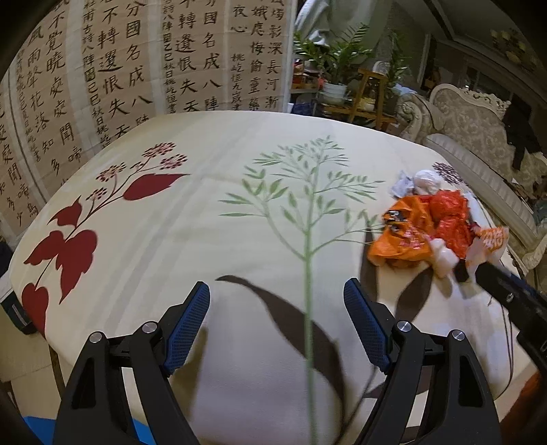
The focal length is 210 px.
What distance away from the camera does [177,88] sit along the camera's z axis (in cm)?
62.2

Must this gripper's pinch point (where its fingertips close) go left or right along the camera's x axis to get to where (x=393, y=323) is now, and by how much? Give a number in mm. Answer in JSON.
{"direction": "right", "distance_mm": 50}

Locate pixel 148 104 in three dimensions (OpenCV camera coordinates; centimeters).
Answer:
(-49.0, -48.2, 58.6)

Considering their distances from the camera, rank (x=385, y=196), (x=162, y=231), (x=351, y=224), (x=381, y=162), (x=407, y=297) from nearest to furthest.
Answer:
(x=407, y=297), (x=162, y=231), (x=351, y=224), (x=385, y=196), (x=381, y=162)

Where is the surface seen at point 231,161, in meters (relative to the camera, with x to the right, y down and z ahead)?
(-0.057, -0.088, 0.258)

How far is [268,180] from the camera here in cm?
23.1

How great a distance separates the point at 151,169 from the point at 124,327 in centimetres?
21.0

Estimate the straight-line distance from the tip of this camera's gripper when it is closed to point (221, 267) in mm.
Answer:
46

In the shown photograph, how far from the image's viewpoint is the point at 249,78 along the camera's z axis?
30.30 inches

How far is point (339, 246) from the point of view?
6.84 inches

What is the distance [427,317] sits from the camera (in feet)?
0.419

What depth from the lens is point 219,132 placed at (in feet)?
1.085

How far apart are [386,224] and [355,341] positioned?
0.120m

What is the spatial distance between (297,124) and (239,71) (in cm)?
62.7

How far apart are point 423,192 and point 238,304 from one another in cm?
26.3

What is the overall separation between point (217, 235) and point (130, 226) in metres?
0.094

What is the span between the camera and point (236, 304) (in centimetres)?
13.3

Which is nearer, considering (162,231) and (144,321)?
(144,321)

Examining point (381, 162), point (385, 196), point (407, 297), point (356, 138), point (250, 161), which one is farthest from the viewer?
point (356, 138)

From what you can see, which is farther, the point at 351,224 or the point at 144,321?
the point at 351,224

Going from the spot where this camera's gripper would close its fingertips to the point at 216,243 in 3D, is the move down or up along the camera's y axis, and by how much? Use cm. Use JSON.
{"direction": "up", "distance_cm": 2.4}

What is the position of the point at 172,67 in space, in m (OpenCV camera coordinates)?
(-0.393, -0.620, 0.546)

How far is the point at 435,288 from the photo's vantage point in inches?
5.76

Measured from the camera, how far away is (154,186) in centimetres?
21.5

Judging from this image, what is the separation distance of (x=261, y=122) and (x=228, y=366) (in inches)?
15.64

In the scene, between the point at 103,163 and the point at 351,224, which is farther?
the point at 103,163

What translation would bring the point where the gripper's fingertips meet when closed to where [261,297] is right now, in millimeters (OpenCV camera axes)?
(-10, 11, 8)
